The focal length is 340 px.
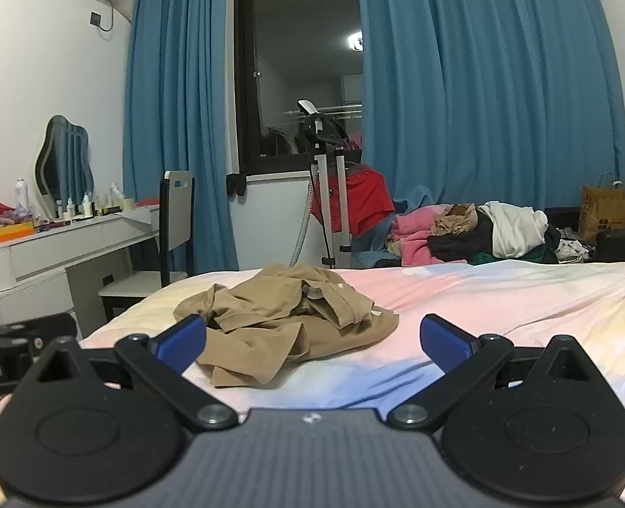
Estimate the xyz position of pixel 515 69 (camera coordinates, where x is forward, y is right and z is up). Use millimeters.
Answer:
(1333, 1077, 959)

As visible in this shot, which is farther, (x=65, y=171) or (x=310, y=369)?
(x=65, y=171)

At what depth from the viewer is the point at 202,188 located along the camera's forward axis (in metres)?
1.762

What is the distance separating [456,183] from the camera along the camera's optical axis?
5.154 ft

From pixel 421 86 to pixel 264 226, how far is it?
44.53 inches

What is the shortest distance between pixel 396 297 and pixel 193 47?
5.947 feet

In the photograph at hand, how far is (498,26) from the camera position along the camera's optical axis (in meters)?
1.264

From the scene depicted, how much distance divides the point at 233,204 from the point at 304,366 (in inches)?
62.12

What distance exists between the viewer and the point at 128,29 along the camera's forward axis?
160.2 centimetres

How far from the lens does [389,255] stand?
1434 mm

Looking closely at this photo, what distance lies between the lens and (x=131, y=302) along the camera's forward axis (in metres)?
1.364

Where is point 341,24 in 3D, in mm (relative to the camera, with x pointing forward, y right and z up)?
(1624, 168, 1331)

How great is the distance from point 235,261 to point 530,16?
225.7 cm

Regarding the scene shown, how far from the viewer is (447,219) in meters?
1.327

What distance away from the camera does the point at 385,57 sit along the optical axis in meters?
1.455

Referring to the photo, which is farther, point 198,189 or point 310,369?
point 198,189

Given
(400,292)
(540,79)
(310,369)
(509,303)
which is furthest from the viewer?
(540,79)

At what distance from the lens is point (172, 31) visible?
5.209ft

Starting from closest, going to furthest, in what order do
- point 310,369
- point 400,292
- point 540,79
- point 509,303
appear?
point 310,369 → point 509,303 → point 400,292 → point 540,79

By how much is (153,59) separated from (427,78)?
5.279 feet

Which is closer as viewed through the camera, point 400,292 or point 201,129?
point 400,292

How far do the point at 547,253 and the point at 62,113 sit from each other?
7.584 feet

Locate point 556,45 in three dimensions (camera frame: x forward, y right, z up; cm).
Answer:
(121.5, 136.5, 113.8)
